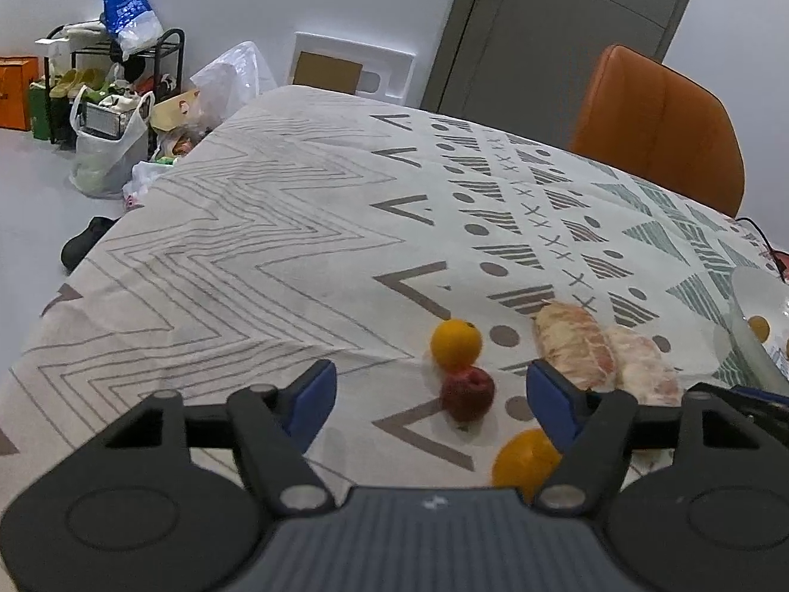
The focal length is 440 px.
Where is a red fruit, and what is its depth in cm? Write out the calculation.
Position in the image: (466, 390)
Edge pixels: (442, 404), (494, 386)
Size in the image = sqrt((494 - 442)^2 + (404 - 386)^2) = 55 px
Real size ≈ 2.4 cm
Distance = focal length * real size / size in the image = 440 * 2.4 / 55 = 19.2 cm
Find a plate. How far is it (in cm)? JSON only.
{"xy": [760, 291], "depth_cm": 34.2}
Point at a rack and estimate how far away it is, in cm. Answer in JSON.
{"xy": [172, 41], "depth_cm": 133.3}
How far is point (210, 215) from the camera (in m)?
0.24
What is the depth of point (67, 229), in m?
1.07
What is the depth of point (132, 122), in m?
1.15
